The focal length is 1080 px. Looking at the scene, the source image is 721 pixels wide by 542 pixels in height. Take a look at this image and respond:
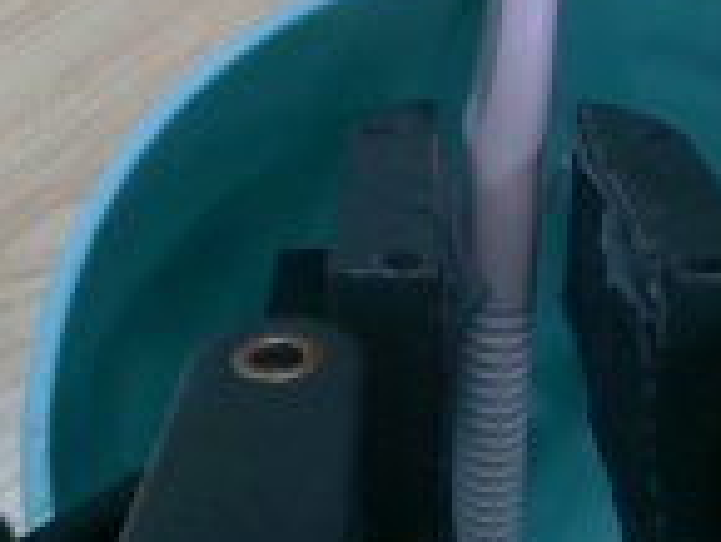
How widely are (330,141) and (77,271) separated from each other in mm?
33

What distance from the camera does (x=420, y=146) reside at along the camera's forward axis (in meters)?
0.094

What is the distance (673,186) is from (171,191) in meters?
0.041

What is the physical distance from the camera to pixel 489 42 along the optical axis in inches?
3.68

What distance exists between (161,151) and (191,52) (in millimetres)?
135

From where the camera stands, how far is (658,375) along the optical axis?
0.259 feet

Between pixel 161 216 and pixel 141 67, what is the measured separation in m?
0.131

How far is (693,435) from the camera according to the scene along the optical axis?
0.080 m

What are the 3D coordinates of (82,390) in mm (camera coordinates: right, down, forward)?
(-20, 9, 81)

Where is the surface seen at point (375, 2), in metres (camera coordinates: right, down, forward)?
(0.001, -0.023, 0.091)

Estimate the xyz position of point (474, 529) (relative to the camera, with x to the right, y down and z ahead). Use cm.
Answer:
(1.1, 2.3, 9.9)

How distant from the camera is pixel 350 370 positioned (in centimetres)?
7.4

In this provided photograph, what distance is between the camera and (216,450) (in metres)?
0.067

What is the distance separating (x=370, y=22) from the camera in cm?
9.3

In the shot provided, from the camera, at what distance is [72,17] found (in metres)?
0.217

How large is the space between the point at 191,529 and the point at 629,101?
62mm

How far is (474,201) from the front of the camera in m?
0.095
